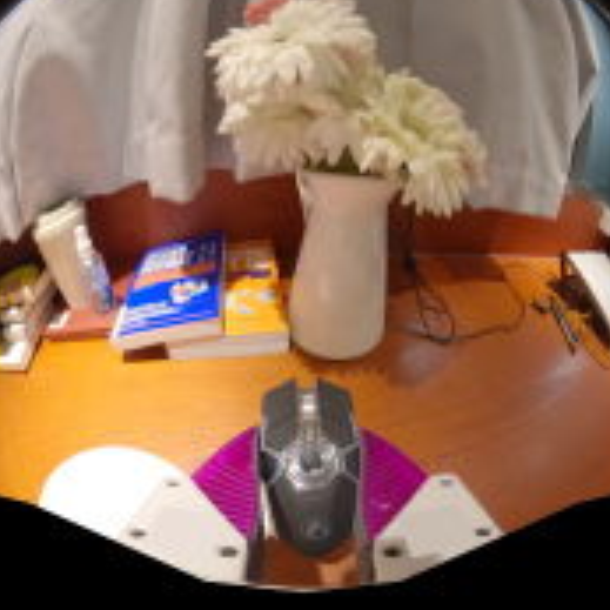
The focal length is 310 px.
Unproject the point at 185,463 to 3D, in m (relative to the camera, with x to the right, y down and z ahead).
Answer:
(-0.119, 0.156, 0.260)

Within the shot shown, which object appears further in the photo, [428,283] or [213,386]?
[428,283]

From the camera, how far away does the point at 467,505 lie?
73 millimetres

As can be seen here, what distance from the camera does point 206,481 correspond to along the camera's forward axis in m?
0.10

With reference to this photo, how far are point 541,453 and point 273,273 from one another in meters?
0.44

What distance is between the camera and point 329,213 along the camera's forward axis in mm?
286

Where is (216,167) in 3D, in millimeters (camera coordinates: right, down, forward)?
(-126, -198, 400)

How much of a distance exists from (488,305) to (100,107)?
0.67 metres

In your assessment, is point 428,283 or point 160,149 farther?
point 428,283

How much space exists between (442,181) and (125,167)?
410 millimetres

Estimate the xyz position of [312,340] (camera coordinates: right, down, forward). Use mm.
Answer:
(8, 41, 364)

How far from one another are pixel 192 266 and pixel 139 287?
3.28 inches

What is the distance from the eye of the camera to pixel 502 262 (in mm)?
599

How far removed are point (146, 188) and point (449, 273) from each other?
55.2cm

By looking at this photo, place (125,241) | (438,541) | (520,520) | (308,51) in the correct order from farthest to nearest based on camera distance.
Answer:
1. (125,241)
2. (520,520)
3. (308,51)
4. (438,541)

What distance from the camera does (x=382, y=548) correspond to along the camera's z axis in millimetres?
62

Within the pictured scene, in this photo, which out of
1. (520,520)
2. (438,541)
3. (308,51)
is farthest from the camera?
(520,520)

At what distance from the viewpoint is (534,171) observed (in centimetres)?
36.3

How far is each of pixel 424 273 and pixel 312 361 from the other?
0.30 meters

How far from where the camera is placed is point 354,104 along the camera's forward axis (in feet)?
0.57

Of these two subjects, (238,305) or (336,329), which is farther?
(238,305)

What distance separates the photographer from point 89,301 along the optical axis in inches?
15.26

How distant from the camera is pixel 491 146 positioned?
12.13 inches
